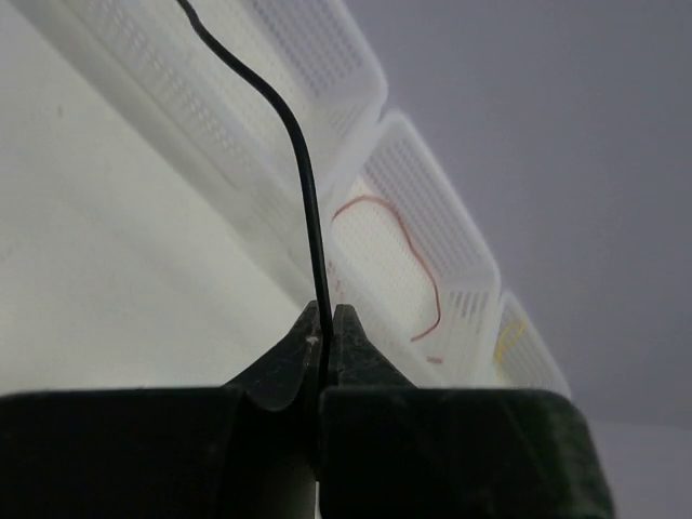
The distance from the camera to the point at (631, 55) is 42.6 cm.
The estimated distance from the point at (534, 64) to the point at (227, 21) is 35.6 cm.
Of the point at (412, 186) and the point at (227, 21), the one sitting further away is the point at (412, 186).
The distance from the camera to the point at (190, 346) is 40.2 cm.
